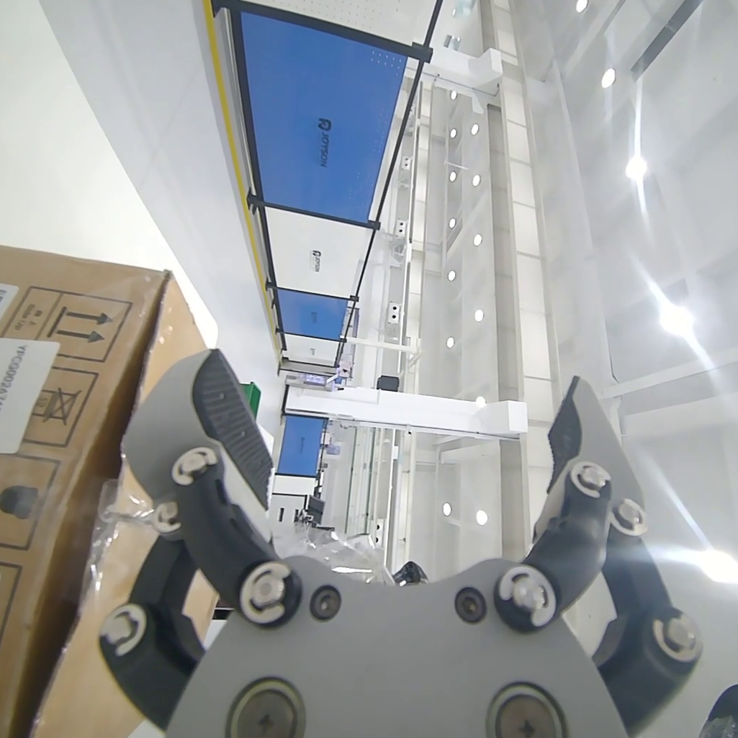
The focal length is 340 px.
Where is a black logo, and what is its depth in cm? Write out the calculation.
Location: (325, 124)
Endpoints: (324, 118), (324, 167)
Size in the image = 167 − 118 = 49 px
Real size ≈ 33.4 cm
Distance = focal length × real size / size in the image = 340 × 33.4 / 49 = 231.8 cm
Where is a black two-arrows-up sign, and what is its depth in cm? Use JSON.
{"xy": [91, 336], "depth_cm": 14.1}
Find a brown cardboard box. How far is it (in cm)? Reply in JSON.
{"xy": [30, 502], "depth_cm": 11.3}
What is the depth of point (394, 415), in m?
6.11
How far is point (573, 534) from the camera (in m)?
0.07
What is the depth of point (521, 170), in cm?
580.5
